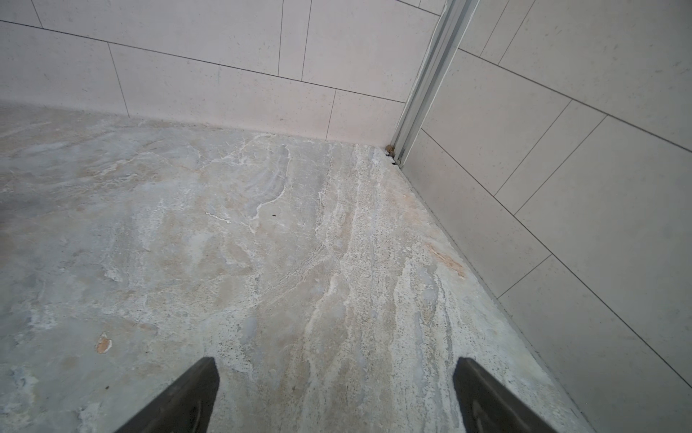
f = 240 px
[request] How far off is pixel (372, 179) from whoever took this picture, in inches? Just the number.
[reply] 15.0
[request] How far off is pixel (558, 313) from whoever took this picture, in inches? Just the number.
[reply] 10.7
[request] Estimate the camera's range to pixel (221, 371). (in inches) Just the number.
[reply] 6.3
